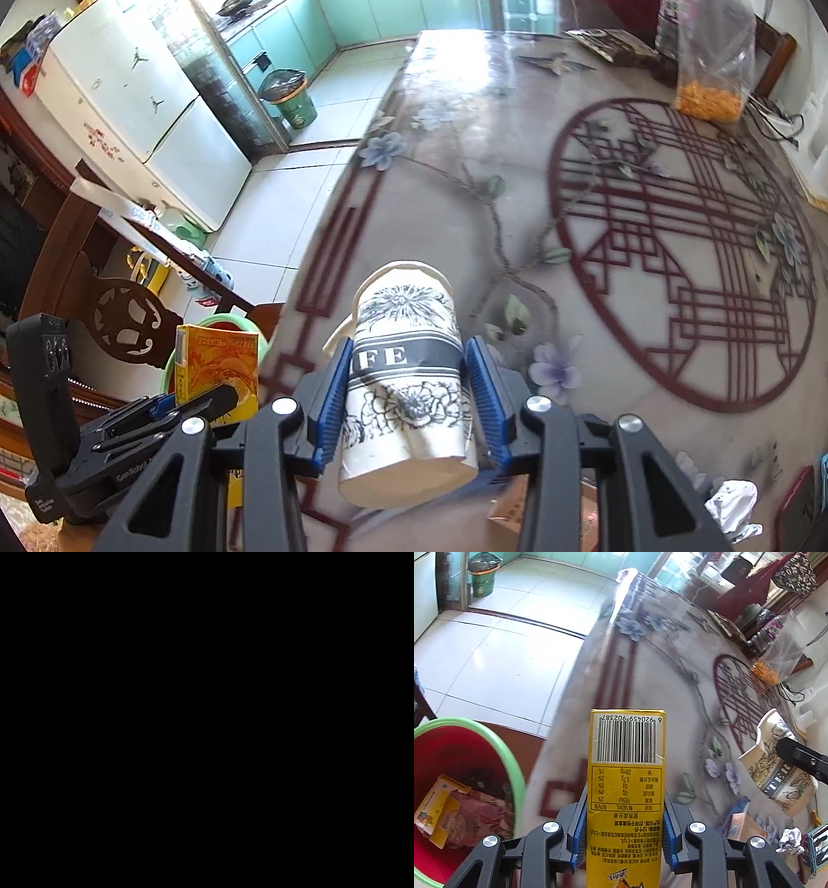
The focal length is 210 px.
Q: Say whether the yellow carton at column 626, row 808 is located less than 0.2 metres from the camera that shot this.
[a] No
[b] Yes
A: b
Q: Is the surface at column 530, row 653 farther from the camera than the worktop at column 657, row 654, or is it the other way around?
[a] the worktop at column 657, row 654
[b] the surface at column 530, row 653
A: b
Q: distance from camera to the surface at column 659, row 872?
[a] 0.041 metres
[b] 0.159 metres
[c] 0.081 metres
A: c
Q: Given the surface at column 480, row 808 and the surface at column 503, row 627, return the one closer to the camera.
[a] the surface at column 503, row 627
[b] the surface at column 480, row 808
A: b
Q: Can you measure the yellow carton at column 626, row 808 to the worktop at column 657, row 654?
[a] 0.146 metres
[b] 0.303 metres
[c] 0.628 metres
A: b
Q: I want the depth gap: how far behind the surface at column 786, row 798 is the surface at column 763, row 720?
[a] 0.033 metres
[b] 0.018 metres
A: a
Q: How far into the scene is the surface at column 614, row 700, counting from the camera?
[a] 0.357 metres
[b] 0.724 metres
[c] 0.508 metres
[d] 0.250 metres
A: d
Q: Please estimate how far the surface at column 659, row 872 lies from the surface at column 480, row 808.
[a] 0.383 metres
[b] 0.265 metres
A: a
